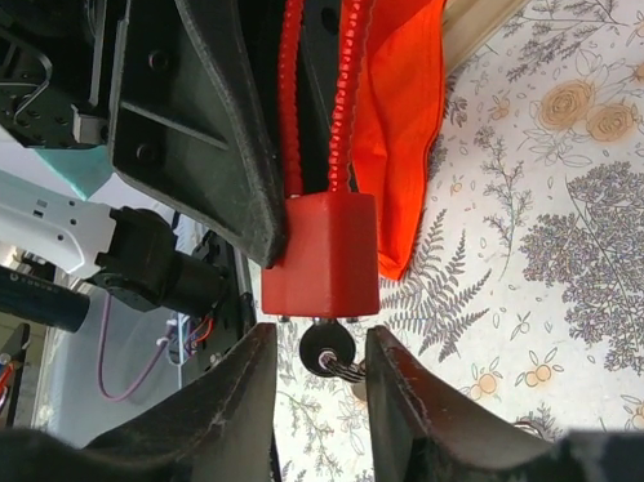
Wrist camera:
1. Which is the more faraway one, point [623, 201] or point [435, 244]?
I think point [435, 244].
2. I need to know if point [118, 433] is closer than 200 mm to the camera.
yes
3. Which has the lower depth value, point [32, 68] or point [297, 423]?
Point [32, 68] is closer.
